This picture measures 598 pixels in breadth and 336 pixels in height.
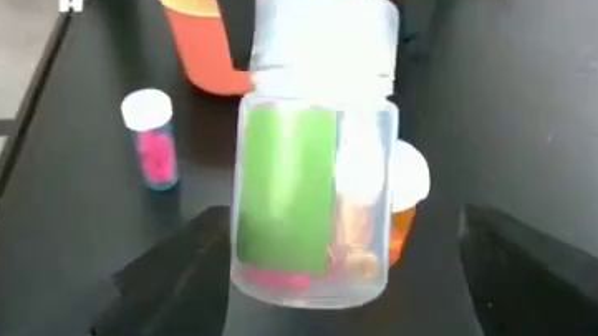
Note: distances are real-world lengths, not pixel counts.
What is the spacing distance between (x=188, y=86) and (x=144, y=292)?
0.348 meters

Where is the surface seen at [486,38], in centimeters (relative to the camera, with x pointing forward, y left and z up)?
(46.5, -16.5, 11.4)

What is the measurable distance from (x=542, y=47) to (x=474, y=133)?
14.2cm

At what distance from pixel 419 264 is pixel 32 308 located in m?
0.209

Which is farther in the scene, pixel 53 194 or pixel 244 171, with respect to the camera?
pixel 53 194

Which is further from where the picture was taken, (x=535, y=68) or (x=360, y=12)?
(x=535, y=68)

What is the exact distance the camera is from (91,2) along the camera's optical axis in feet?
1.578

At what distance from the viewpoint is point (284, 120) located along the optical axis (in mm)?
107

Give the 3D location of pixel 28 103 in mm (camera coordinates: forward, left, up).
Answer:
(382, 193, 46)

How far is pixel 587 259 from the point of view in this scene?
78mm

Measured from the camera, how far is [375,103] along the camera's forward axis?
0.109m

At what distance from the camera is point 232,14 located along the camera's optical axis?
0.360 feet

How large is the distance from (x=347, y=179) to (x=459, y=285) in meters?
0.214

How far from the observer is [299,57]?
0.353 feet

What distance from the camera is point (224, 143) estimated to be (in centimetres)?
36.7

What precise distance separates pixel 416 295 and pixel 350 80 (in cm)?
21.1

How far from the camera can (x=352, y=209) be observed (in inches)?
4.23

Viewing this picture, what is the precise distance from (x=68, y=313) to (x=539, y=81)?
429 mm

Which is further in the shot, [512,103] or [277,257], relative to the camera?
[512,103]

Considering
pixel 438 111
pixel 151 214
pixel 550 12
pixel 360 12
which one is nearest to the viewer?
pixel 360 12

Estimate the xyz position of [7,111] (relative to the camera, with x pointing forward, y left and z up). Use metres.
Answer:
(1.621, 0.882, 0.172)

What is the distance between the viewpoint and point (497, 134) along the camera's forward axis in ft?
1.248

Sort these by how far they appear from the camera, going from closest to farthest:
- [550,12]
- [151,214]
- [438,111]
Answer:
[151,214] → [438,111] → [550,12]
